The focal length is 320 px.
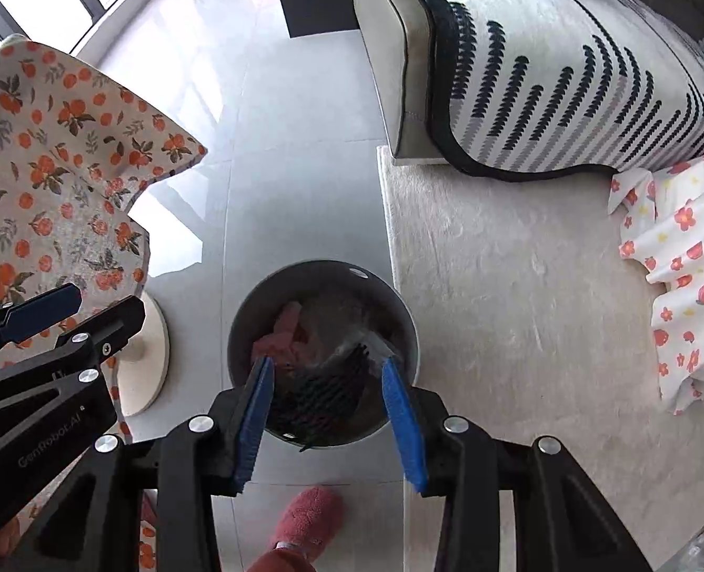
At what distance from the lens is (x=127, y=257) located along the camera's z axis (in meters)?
0.365

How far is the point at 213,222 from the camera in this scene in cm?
72.2

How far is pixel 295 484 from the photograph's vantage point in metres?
0.555

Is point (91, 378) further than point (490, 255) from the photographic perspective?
No

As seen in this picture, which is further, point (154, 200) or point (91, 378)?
point (154, 200)

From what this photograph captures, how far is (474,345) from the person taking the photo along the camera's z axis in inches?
23.90

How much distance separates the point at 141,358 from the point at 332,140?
704mm

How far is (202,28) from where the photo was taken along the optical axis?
3.469 ft

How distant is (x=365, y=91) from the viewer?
813 mm

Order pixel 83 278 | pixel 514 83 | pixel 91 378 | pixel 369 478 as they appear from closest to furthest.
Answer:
pixel 91 378, pixel 83 278, pixel 514 83, pixel 369 478

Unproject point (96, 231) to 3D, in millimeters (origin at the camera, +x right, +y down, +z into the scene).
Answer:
(-316, -68, 306)

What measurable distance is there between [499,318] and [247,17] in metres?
1.552

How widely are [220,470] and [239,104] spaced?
102.2cm

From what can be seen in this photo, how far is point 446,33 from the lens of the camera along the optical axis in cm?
32.3

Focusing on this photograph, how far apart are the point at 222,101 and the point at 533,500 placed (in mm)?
1111

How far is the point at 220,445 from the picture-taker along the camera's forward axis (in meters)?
0.073

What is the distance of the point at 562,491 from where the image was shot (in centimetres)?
5.5

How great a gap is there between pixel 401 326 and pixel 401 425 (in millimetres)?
311

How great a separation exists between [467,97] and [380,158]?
1.096 feet

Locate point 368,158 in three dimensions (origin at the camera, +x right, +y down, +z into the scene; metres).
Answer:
(0.044, -0.310, 0.745)

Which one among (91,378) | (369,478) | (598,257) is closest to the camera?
(91,378)

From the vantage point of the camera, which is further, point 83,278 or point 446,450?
point 83,278

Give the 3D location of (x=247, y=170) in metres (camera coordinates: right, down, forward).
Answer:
(-0.263, -0.296, 0.758)
